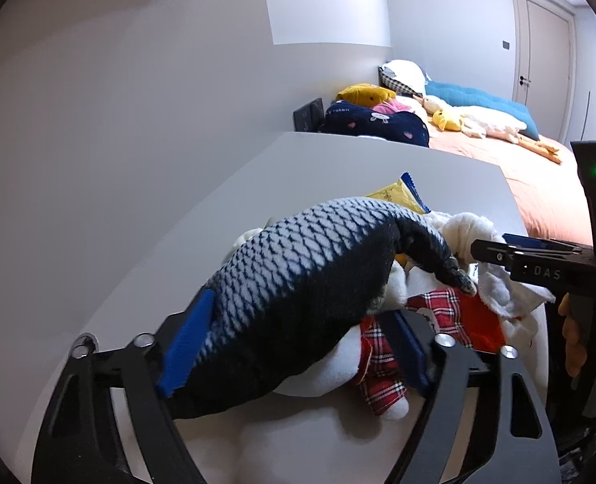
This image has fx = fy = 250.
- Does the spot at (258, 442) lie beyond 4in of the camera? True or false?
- True.
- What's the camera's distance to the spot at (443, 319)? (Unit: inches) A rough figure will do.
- 6in.
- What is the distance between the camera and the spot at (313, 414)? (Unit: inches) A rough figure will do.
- 6in.
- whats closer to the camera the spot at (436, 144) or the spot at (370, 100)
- The spot at (370, 100).
